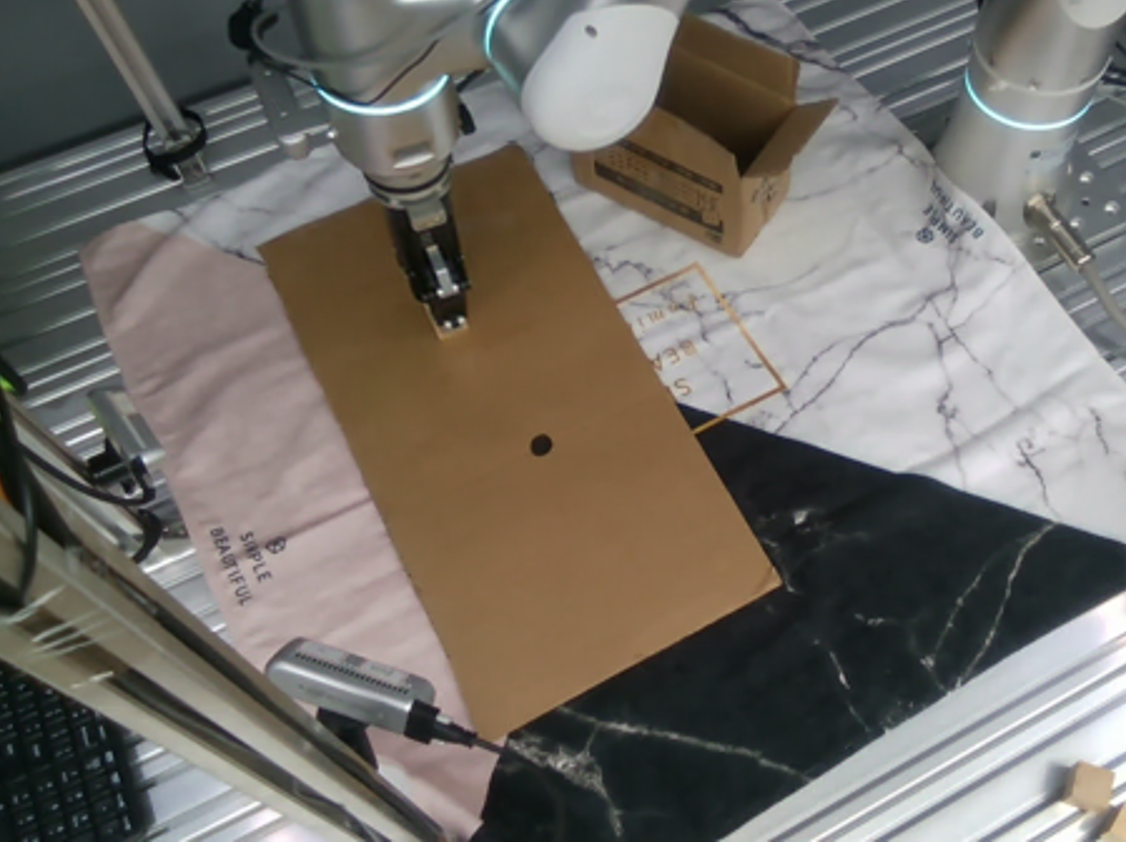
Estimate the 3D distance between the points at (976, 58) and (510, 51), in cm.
49.0
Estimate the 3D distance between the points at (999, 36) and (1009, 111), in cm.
7.8
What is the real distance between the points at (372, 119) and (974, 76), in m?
0.557
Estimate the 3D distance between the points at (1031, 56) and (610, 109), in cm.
43.0
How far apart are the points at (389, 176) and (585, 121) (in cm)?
20.1
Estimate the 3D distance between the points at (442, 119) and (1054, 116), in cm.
55.8
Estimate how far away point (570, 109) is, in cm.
76.1
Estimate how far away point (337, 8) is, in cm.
74.9
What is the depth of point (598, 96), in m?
0.763
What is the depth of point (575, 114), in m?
0.766
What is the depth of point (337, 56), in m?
0.786
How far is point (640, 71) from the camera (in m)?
0.766
